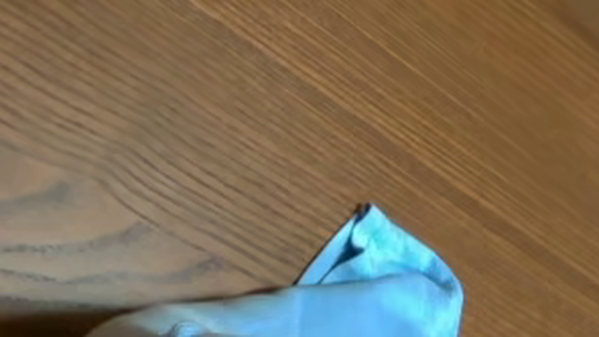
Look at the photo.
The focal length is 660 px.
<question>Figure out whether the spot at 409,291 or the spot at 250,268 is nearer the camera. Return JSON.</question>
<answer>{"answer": "spot at 250,268"}</answer>
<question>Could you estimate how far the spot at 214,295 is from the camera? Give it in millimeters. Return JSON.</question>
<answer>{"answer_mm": 235}</answer>
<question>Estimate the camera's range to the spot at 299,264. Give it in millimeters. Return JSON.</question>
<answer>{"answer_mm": 262}</answer>
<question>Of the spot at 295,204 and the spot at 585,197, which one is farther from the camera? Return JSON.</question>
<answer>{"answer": "spot at 585,197"}</answer>
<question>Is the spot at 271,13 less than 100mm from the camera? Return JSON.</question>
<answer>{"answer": false}</answer>
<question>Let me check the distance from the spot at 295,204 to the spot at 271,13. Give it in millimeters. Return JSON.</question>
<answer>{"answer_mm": 82}</answer>
